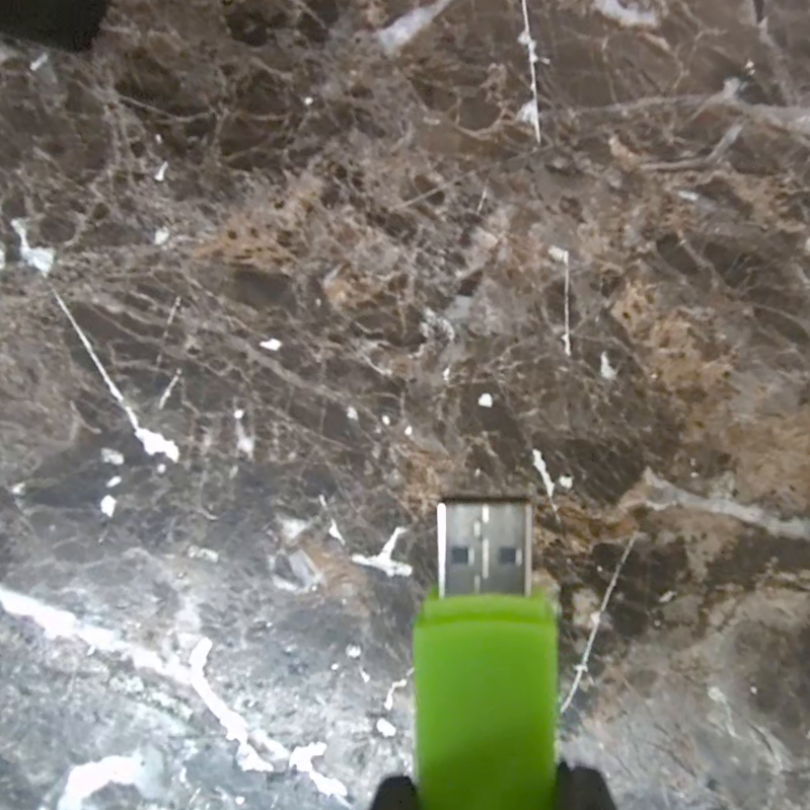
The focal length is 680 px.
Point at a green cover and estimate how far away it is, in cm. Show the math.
Position in the image: (484, 638)
Edges: (416, 757), (555, 757)
Size in the image = 555 - 416 = 139 px
Actual size ≈ 1.8 cm
Depth = focal length * actual size / size in the image = 680 * 1.8 / 139 = 8.8 cm
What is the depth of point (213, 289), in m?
0.159
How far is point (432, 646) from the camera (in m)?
0.087
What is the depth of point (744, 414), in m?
0.162
